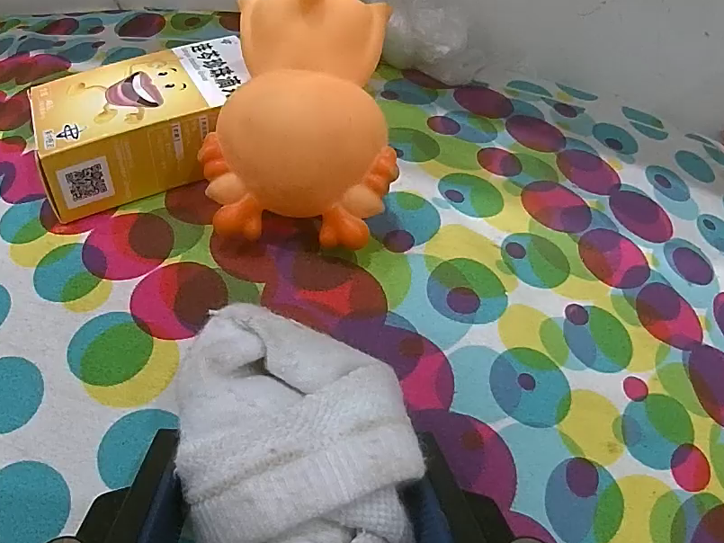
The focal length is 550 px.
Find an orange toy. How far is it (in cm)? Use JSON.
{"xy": [298, 145], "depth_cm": 14.5}
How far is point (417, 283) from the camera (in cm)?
16.1
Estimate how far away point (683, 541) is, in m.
0.107
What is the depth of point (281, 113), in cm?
14.4
